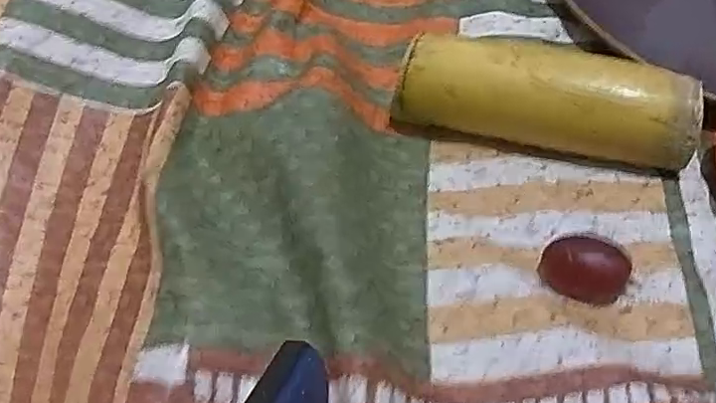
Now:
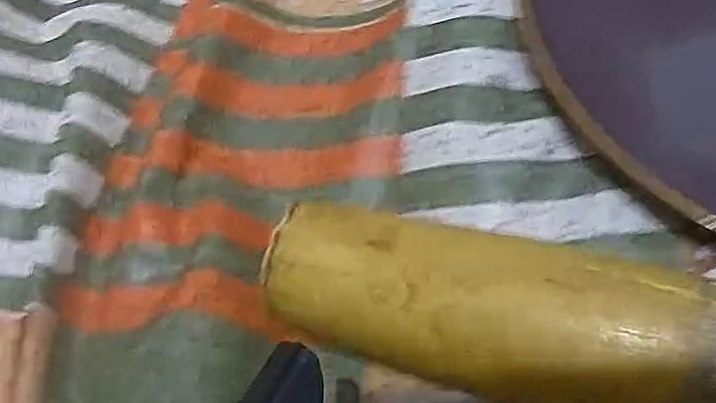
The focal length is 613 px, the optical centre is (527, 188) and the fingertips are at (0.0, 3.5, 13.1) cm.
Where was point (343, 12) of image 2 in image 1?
out of view
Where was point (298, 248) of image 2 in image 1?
[435, 44]
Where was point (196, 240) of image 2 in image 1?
[312, 56]
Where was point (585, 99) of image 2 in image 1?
[582, 4]
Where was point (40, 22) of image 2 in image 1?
out of view
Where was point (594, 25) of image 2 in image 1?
out of view
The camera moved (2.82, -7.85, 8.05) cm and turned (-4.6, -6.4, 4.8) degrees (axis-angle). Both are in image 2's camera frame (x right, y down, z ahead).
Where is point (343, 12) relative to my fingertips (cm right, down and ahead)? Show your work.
Same point in image 1: out of view, so can't triangulate
Depth by eye ≈ 20.4 cm
Right of the camera ≈ -6.5 cm
Down from the camera ≈ -6.2 cm
From the fingertips = (right, down, depth) - fingertips = (-6.5, -6.2, 20.4) - (0.0, 3.5, 13.1) = (-6.5, -9.7, 7.3) cm
Is that point where the fingertips would close? no
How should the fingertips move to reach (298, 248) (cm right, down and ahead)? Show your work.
Same point in image 1: (435, 44)
Lens distortion: small
With the camera's turn undone = (435, 44) rotated by (4.6, 6.4, -4.8) degrees = (489, -2)
Shift in y = -2 - 248 = -250 px
Pixels from centre = -2 - 188 = -190 px
Depth = (focal length · move down - pixels from centre · move ahead) / shift = (613 · (-7.85) - (-190) · 8.05) / (-250) = (-4812.05 - (-1529.5)) / (-250) = -3282.55 / (-250) = 13.1 cm
Right of the camera ≈ -5.2 cm
Down from the camera ≈ 1.4 cm
From the fingertips = (right, down, depth) - fingertips = (-5.2, 1.4, 13.1) - (0.0, 3.5, 13.1) = (-5.2, -2.1, 0.0) cm
Is that point where the fingertips would close? no
